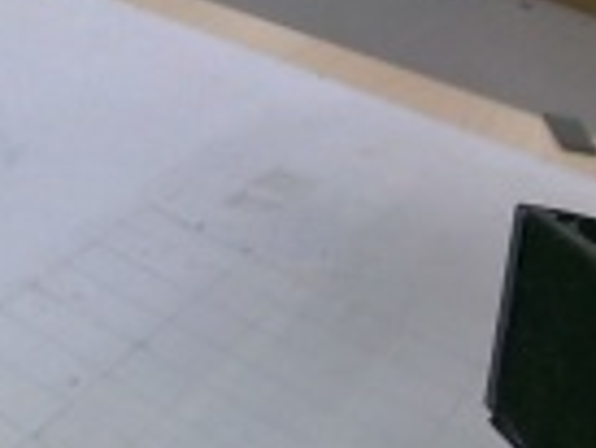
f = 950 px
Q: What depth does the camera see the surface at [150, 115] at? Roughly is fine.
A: 19 inches.
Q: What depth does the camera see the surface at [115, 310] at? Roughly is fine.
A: 13 inches.
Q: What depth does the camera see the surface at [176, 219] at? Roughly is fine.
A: 16 inches.
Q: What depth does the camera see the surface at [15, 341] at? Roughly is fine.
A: 12 inches.
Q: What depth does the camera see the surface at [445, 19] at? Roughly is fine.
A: 112 inches.
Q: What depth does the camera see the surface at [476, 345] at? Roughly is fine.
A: 15 inches.
